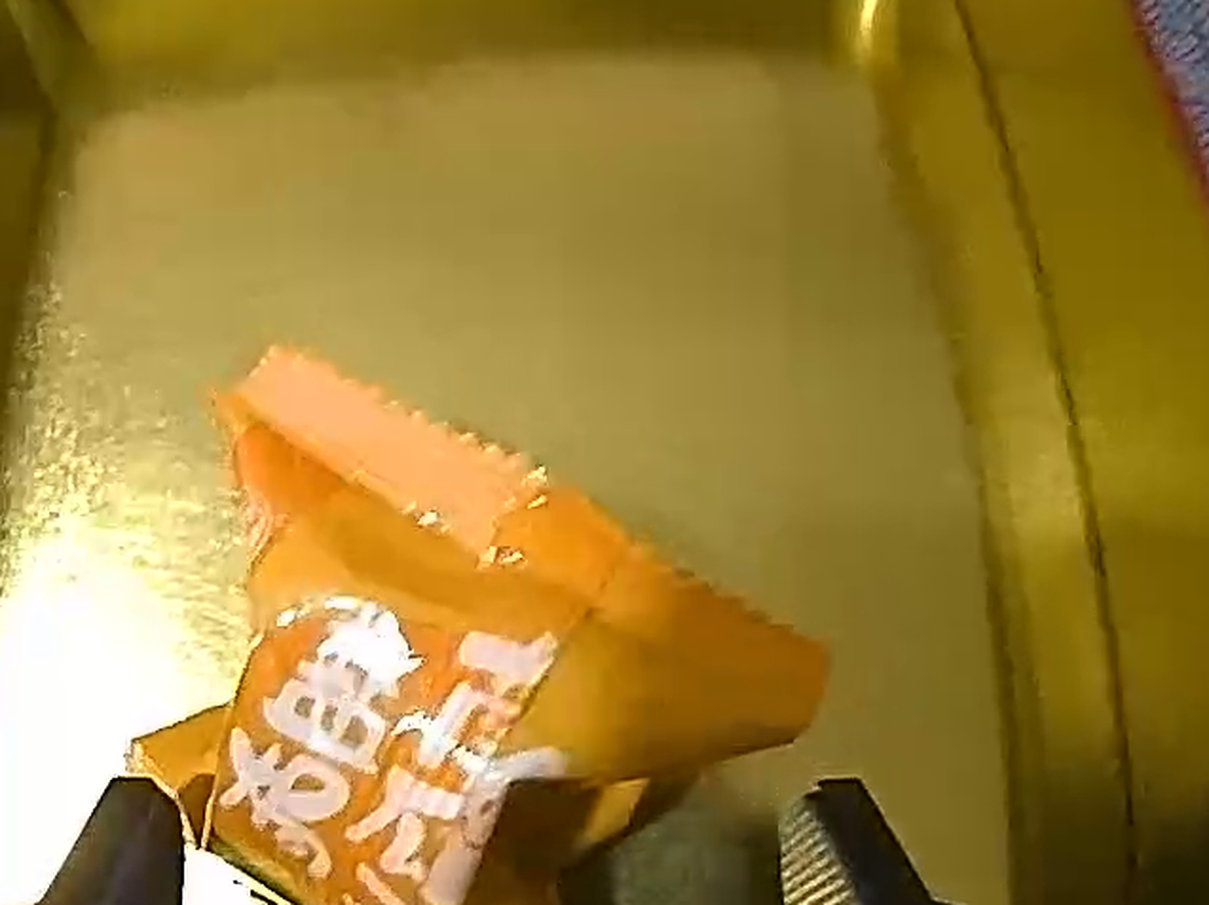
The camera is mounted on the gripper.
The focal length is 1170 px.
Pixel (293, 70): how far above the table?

Roughly 0.0 centimeters

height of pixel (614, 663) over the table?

Roughly 4.5 centimeters

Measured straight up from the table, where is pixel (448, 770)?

Roughly 4.7 centimeters

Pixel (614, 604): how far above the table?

Roughly 4.3 centimeters

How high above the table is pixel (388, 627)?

Roughly 4.7 centimeters

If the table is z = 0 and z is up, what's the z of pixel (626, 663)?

Roughly 4.4 centimeters

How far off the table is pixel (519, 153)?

Roughly 0.0 centimeters

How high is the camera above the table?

Roughly 14.9 centimeters

